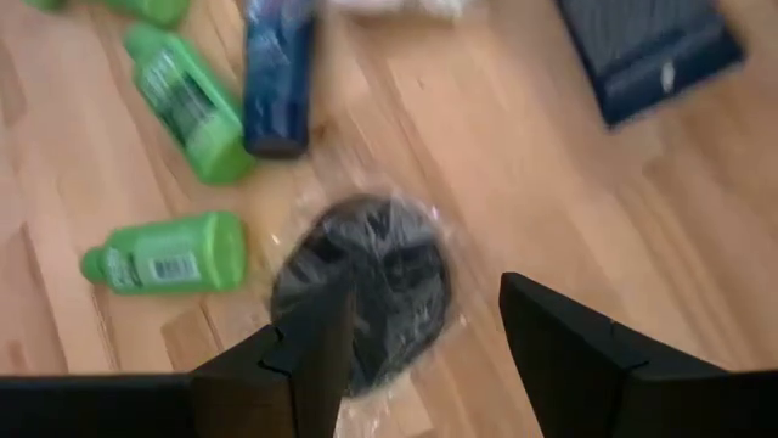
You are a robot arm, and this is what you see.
Query: how far left-right is the green bottle at column 176, row 256 relative to the hand
(in centimeters)
Result: Maybe 11.5 centimetres left.
Query: Range to the green bottle at column 176, row 256 (centimeters)?
Result: I'd say 18.5 centimetres.
